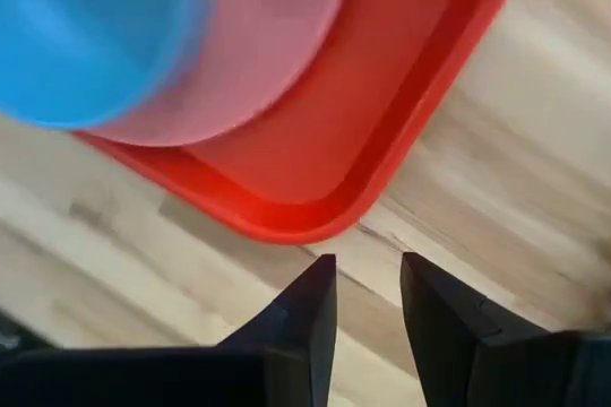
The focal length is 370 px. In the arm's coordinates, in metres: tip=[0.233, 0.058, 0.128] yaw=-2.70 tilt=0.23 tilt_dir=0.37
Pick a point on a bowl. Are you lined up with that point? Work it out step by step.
Bowl: at (70, 60)
Spot straight below the gripper: (399, 164)
Error right in the image ≈ -0.196 m
Error up in the image ≈ 0.063 m
Image right, in the arm's axes = (cos(yaw), sin(yaw)) = (cos(-2.70), sin(-2.70)) = (-0.904, -0.427)
Image up, in the arm's axes = (-sin(yaw), cos(yaw)) = (0.427, -0.904)
Move = error right * image right + error up * image up = -0.196 * (-0.904, -0.427) + 0.063 * (0.427, -0.904) = (0.204, 0.027) m
New position = tip + move = (0.233, 0.058) + (0.204, 0.027) = (0.437, 0.085) m
Length of the move = sqrt(0.204^2 + 0.027^2) = 0.206 m
Lined up (within 0.02 m)? 0.206 >= 0.02, so no
